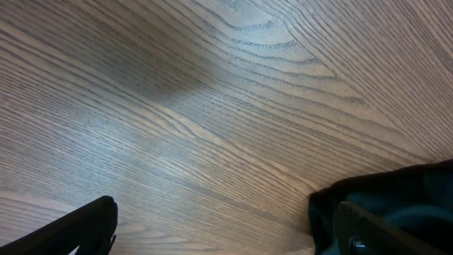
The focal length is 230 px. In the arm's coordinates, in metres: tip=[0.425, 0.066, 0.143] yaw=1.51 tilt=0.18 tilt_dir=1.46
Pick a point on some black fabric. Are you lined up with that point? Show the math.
Black fabric: at (405, 195)
Where the gripper would land: (199, 94)
Offset right in the image ≈ 0.273 m
Offset up in the image ≈ -0.150 m
Image right, in the arm's axes = (cos(yaw), sin(yaw)) = (cos(1.51), sin(1.51)) = (0.061, 0.998)
Image up, in the arm's axes = (-sin(yaw), cos(yaw)) = (-0.998, 0.061)
Move = offset right × image right + offset up × image up = 0.273 × (0.061, 0.998) + (-0.150) × (-0.998, 0.061) = (0.166, 0.263) m
Target = tip + move = (0.425, 0.066) + (0.166, 0.263) = (0.591, 0.329) m
Length of the move = √(0.166² + 0.263²) = 0.311 m
Lined up (within 0.02 m)? 0.311 ≥ 0.02, so no
